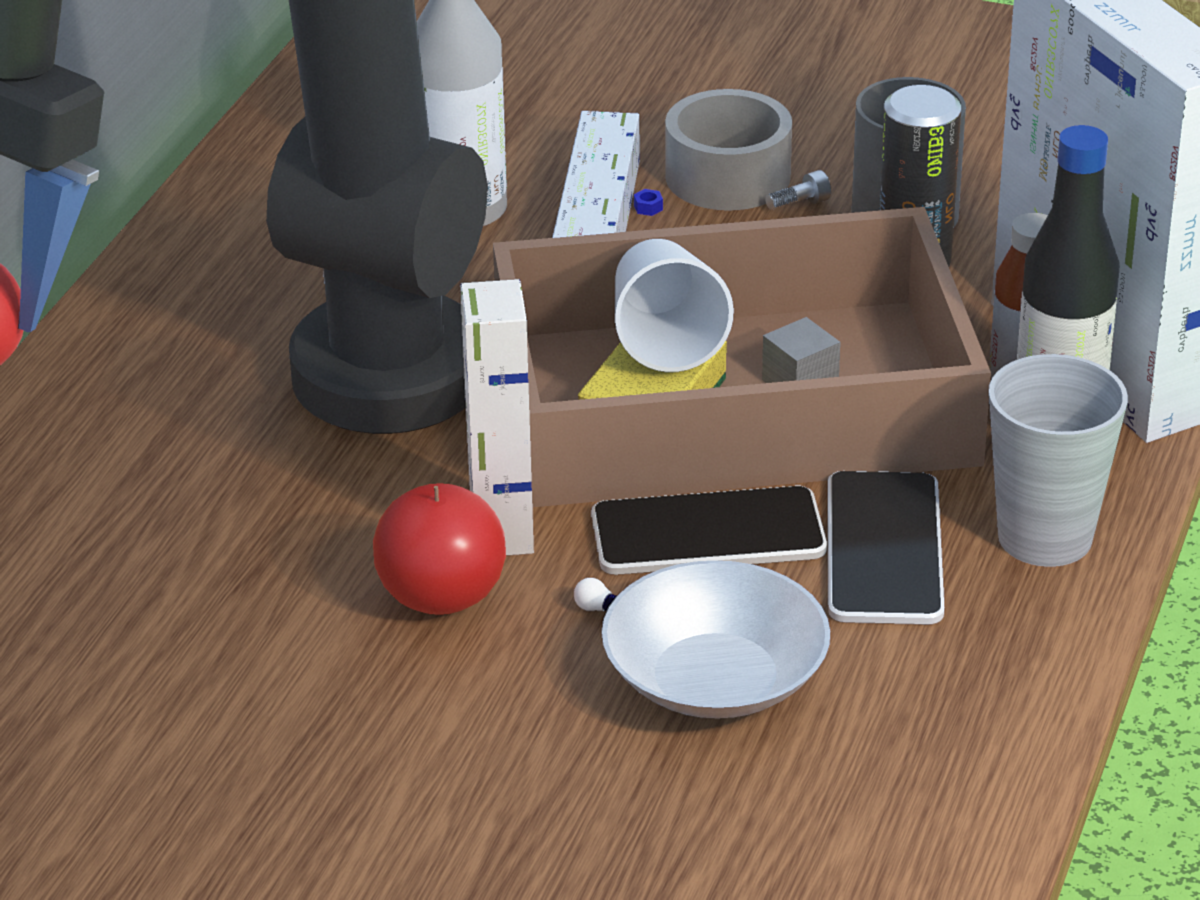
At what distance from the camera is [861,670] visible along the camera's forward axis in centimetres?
192.2

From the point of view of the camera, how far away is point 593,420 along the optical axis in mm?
2020

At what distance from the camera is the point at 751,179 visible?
91.49 inches

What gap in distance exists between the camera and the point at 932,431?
6.762ft

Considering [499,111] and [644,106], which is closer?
[499,111]

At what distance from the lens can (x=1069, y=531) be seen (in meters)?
1.980

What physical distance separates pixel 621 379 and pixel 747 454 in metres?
0.109

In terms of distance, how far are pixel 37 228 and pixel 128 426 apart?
512 millimetres

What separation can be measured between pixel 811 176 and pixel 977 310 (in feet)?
0.595

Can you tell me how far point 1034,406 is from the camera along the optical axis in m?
2.004

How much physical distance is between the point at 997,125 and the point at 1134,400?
39.6 cm

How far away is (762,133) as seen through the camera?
7.818ft

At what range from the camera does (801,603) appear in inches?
75.83

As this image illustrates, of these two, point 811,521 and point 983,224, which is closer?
point 811,521

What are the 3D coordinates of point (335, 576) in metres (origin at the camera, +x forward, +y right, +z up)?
(2.001, -0.166, -0.080)

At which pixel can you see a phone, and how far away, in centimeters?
[884,548], 200.3 centimeters

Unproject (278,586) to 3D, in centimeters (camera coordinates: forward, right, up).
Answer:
(199.3, -20.2, -8.6)

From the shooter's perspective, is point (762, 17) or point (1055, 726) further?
point (762, 17)
